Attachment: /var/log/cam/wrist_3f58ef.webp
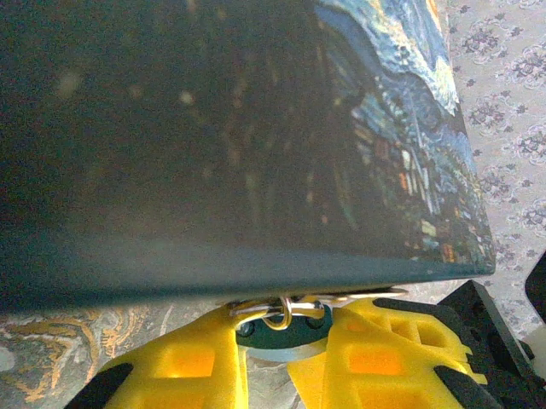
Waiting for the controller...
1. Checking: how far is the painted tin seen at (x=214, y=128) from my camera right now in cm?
4.7 cm.
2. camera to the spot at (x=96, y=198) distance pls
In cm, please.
3.6 cm.
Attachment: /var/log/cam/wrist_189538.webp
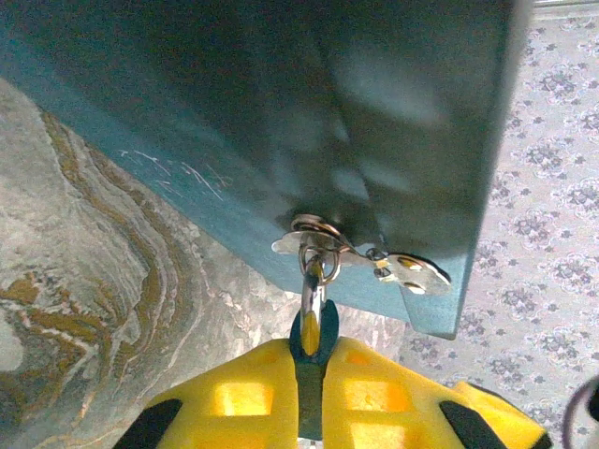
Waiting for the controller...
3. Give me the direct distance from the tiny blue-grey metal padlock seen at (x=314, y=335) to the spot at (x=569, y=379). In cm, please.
62.0 cm.
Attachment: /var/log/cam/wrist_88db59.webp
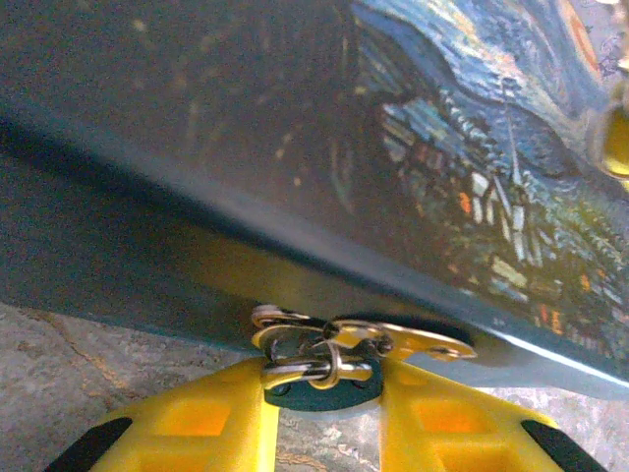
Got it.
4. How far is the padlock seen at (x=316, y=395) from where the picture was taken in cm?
8.5 cm.
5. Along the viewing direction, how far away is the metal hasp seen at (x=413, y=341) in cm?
7.3 cm.
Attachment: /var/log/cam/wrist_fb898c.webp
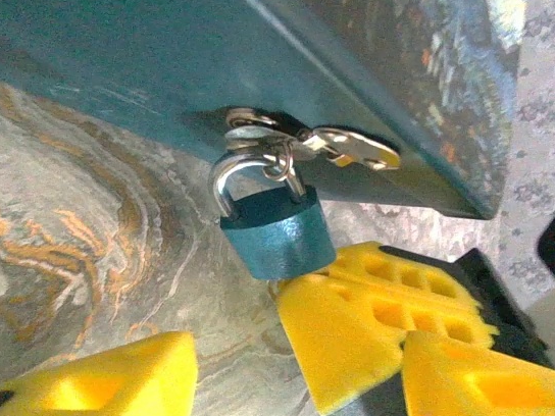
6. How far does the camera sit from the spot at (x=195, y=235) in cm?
12.8 cm.
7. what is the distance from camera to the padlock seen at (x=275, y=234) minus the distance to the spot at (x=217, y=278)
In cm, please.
-4.6 cm.
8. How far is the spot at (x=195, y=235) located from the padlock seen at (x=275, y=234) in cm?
4.5 cm.
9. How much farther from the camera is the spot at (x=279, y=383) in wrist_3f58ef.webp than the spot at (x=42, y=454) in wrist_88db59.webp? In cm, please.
10.1 cm.
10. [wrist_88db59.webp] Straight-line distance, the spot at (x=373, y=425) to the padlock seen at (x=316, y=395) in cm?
5.3 cm.
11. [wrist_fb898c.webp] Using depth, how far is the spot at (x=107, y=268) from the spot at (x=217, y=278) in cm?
4.1 cm.
